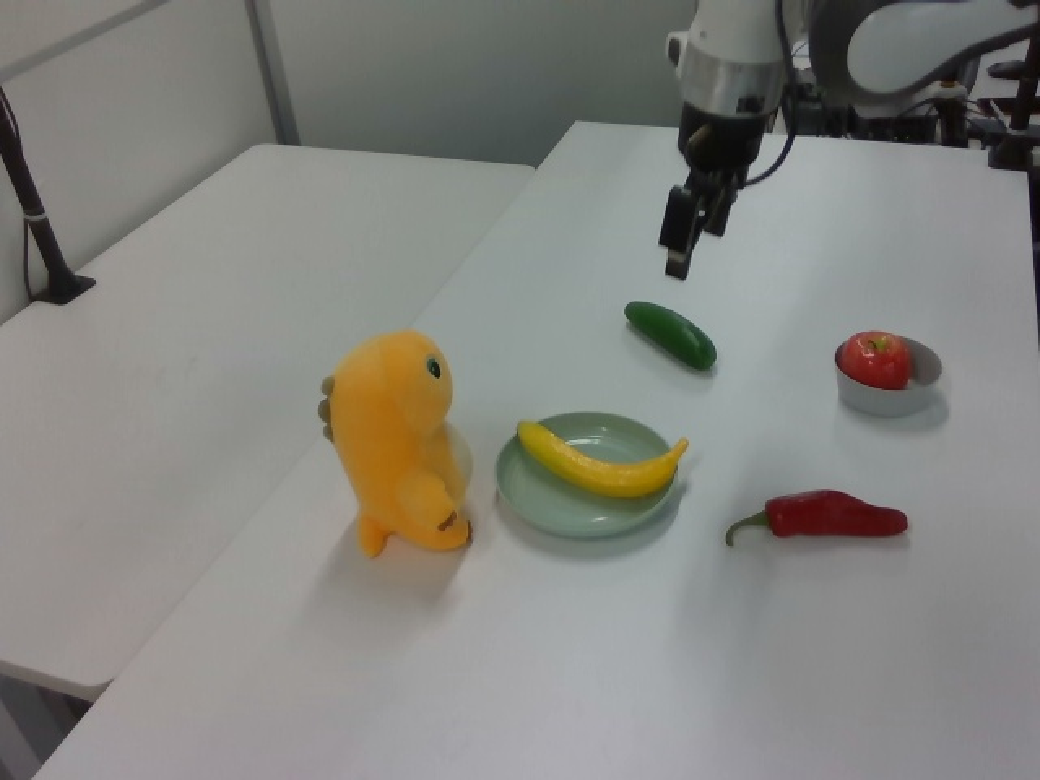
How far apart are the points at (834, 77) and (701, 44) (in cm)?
13.0
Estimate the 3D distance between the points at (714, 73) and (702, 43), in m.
0.027
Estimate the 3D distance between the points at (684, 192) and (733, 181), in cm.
7.7
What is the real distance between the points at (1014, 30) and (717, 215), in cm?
34.2
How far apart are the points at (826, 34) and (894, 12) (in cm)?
4.9
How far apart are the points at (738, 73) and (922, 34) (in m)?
0.156
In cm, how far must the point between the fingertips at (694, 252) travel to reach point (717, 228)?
4.4
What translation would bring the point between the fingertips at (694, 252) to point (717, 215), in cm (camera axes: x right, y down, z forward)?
2.5, -4.0, 1.3
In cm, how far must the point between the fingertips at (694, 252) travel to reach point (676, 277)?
5.5
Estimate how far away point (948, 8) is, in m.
0.697
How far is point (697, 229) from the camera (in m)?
0.922
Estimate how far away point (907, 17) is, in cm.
69.7
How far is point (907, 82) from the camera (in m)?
0.727
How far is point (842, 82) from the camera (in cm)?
73.7
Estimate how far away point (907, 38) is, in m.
0.702
